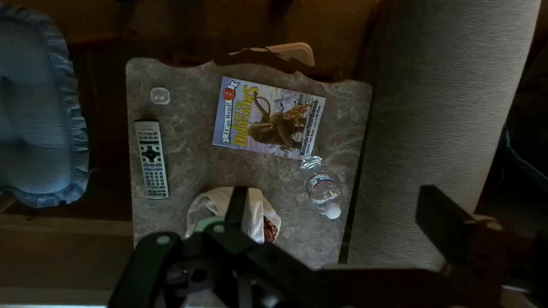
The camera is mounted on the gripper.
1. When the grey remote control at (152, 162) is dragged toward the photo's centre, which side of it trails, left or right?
left
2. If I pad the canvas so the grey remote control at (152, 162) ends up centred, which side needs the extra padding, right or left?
left
